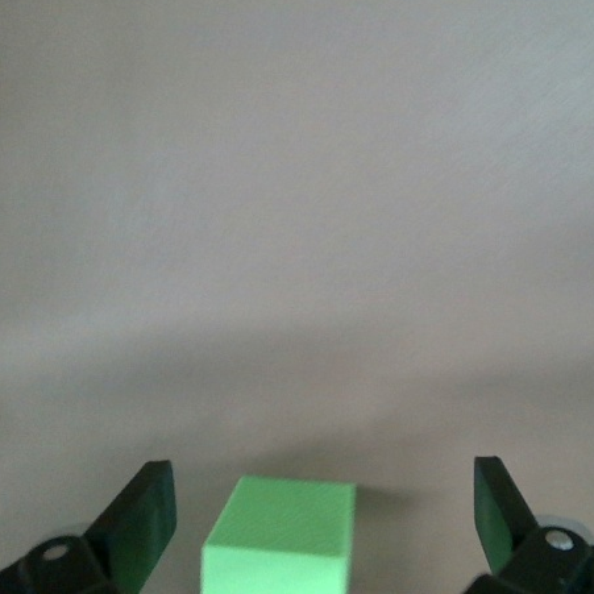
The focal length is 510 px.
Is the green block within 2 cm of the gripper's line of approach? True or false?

false

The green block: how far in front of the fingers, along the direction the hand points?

I'd say 4.5 cm.

